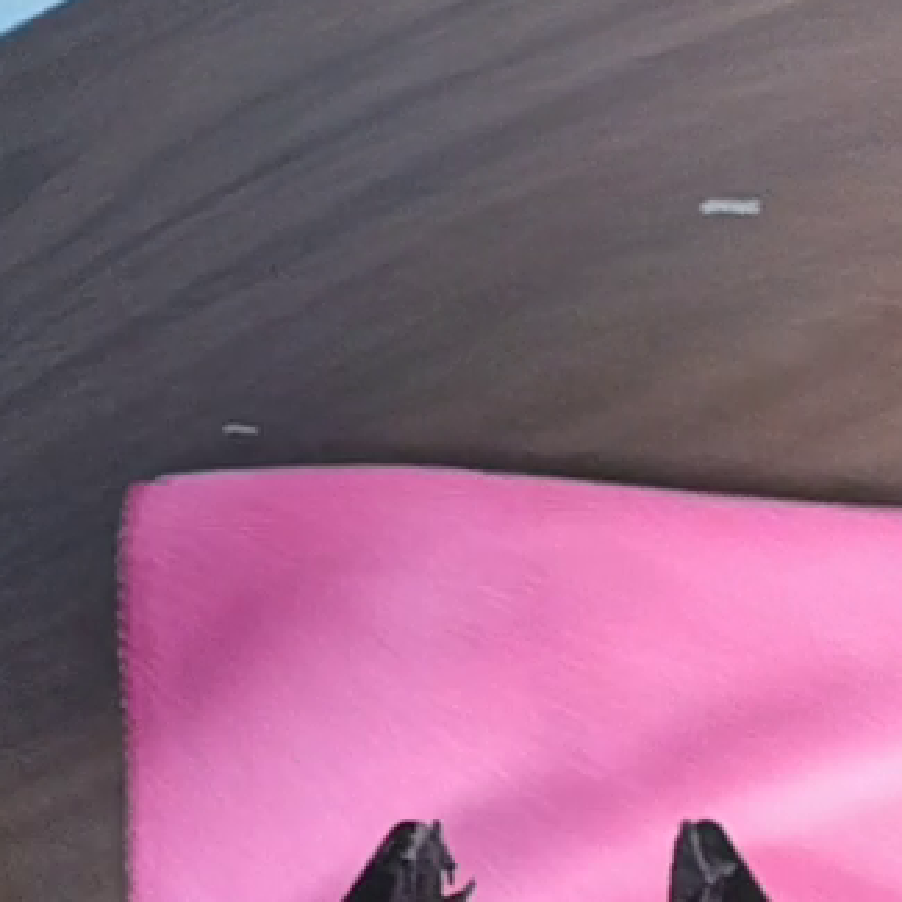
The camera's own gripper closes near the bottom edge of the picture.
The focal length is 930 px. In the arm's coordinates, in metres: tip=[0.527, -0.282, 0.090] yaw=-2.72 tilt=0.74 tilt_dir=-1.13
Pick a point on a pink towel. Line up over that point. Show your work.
Pink towel: at (883, 717)
Going straight down, the gripper lands at: (557, 785)
Gap right in the picture ≈ 0.064 m
Gap up in the picture ≈ 0.011 m
Picture right, in the arm's axes = (cos(yaw), sin(yaw)) = (cos(-2.72), sin(-2.72)) = (-0.912, -0.409)
Picture up, in the arm's axes = (-sin(yaw), cos(yaw)) = (0.409, -0.912)
Move = gap right * picture right + gap up * picture up = 0.064 * (-0.912, -0.409) + 0.011 * (0.409, -0.912) = (-0.054, -0.036) m
Target = tip + move = (0.527, -0.282) + (-0.054, -0.036) = (0.473, -0.318) m
Distance to move = sqrt((-0.054)^2 + (-0.036)^2) = 0.065 m
Lined up to begin with (within 0.02 m)? 0.065 >= 0.02, so no
